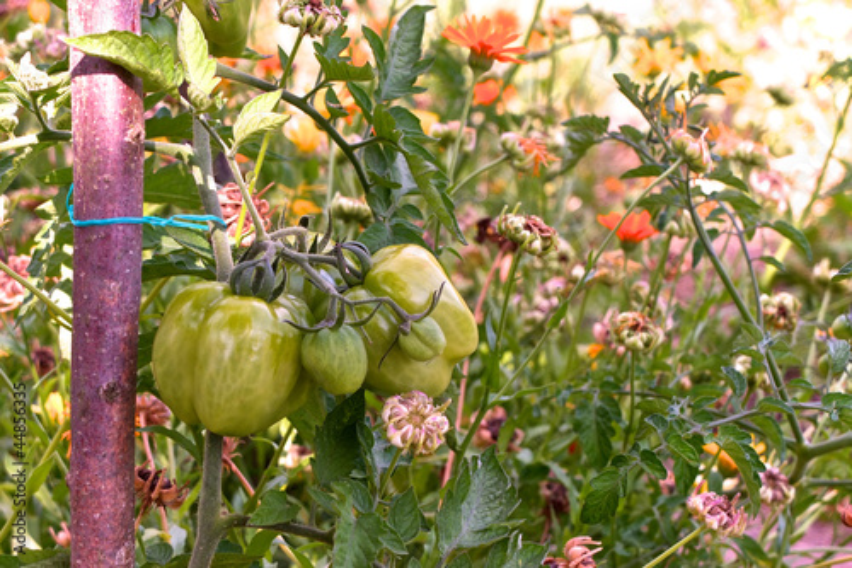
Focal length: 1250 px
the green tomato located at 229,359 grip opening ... 0.07 m
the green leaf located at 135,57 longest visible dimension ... 0.05 m
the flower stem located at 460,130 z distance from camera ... 0.86 m
